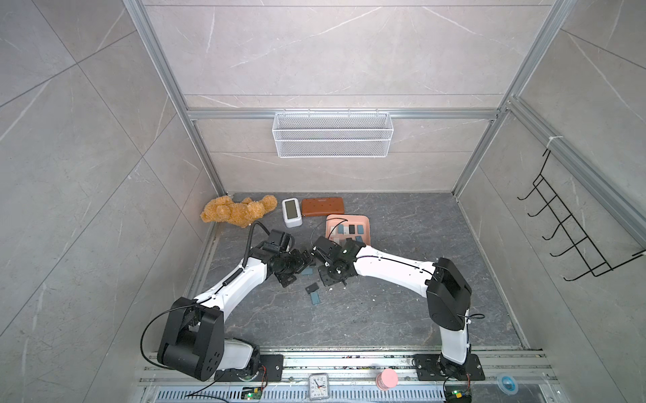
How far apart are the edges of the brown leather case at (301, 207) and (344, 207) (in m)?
0.203
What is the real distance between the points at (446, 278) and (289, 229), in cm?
71.2
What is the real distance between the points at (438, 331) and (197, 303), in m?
0.755
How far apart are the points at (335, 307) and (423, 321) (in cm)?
30.7
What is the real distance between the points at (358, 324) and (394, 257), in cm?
39.8
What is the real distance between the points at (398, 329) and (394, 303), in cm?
8.8
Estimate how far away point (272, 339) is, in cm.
80.8
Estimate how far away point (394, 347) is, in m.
0.811
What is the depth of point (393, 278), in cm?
55.1
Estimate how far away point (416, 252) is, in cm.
102.2
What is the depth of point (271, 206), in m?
1.100
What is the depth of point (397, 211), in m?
1.166
